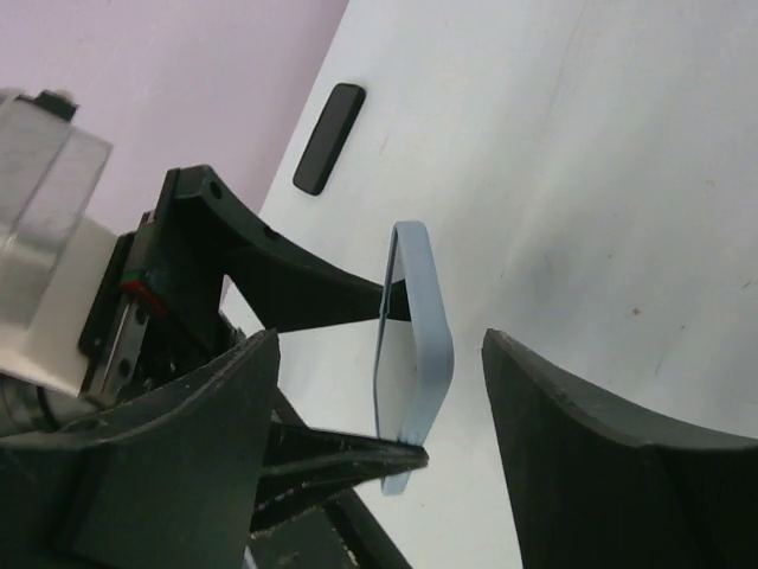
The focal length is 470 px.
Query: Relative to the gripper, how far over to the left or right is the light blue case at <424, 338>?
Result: right 0.6 in
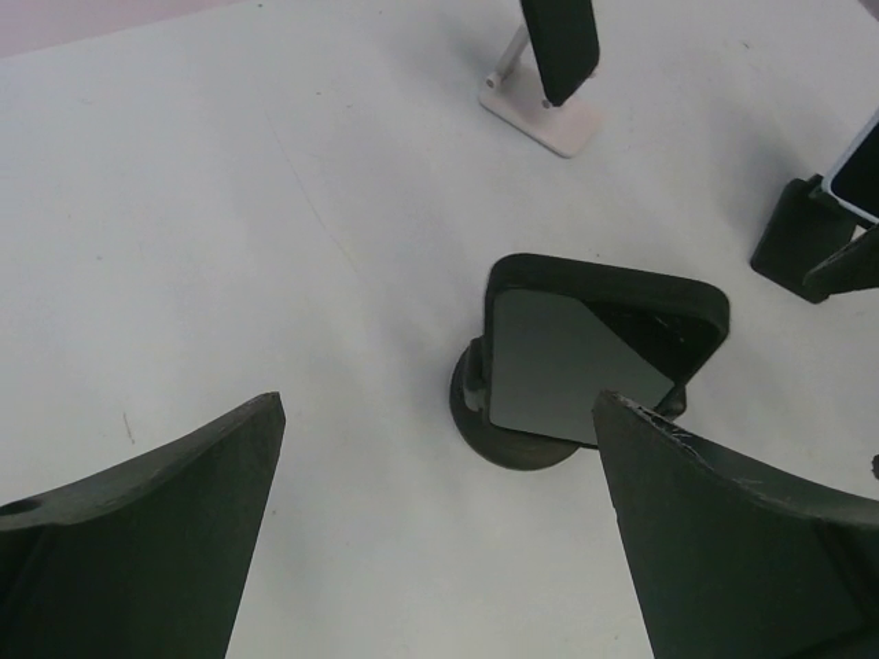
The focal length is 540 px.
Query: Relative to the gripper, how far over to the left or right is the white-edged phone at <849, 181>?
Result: right 12.4 in
